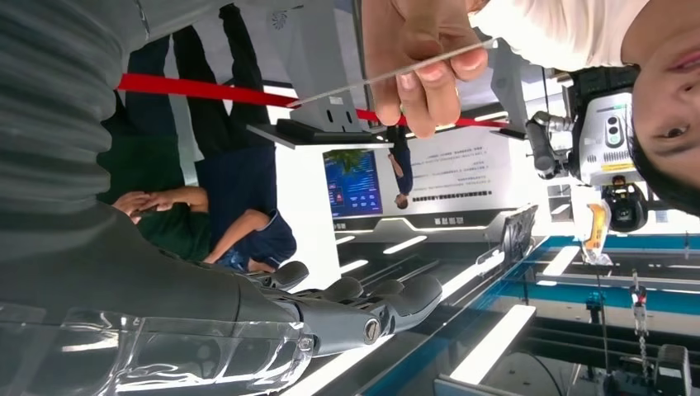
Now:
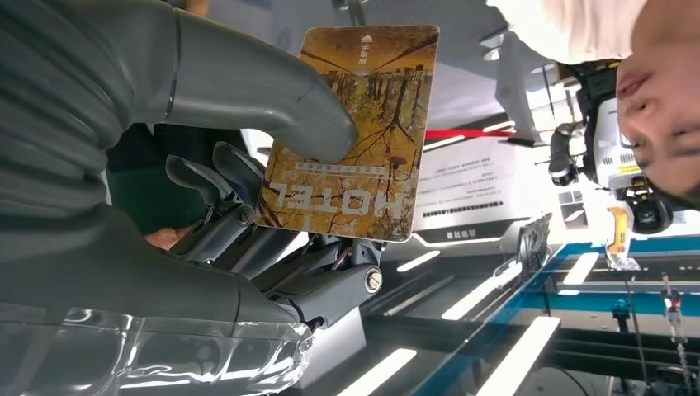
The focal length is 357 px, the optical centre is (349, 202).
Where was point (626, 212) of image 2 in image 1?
[605, 209]
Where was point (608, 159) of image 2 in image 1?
[592, 157]
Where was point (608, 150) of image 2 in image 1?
[593, 148]
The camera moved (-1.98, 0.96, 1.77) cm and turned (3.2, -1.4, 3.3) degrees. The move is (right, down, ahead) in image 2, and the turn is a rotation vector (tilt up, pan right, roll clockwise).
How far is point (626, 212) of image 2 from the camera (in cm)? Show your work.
In image 1: (605, 209)
Lens distortion: small
Corrected for the turn = (605, 209) rotated by (-3.2, 1.4, -3.3) degrees = (619, 214)
Disparity in x = 619 − 626 = -7 px, too small to triangulate
Depth by eye ≈ 147.1 cm
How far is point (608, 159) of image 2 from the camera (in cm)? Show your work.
In image 1: (592, 157)
Lens distortion: small
Corrected for the turn = (592, 157) rotated by (-3.2, 1.4, -3.3) degrees = (601, 162)
Disparity in x = 601 − 608 = -7 px, too small to triangulate
Depth by eye ≈ 150.8 cm
